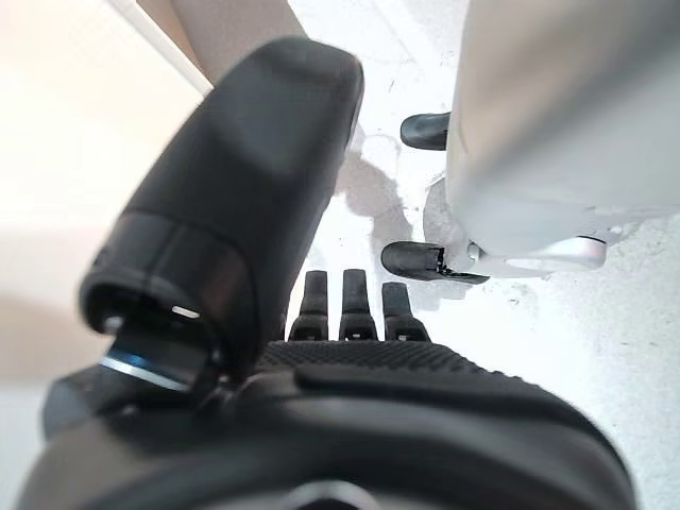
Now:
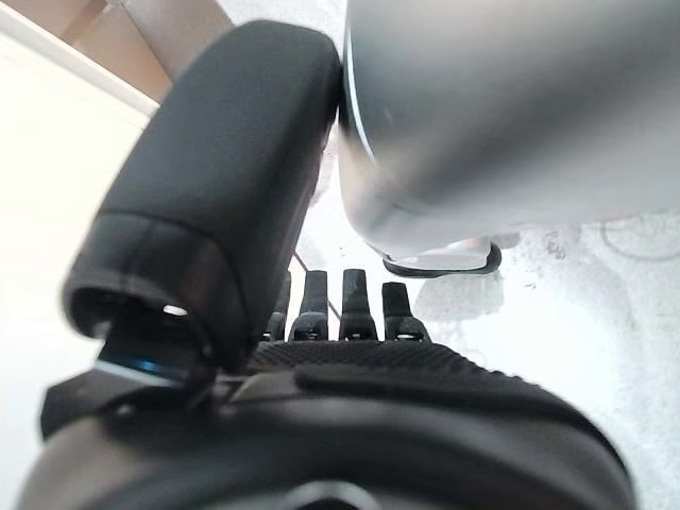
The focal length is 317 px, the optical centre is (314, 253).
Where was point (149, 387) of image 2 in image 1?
moved
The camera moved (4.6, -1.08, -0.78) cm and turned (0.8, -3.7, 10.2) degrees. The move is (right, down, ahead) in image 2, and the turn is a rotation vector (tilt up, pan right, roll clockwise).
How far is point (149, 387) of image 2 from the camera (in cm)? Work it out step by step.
Same point in image 1: it moved, so can't triangulate
Estimated depth ≈ 4.8 cm
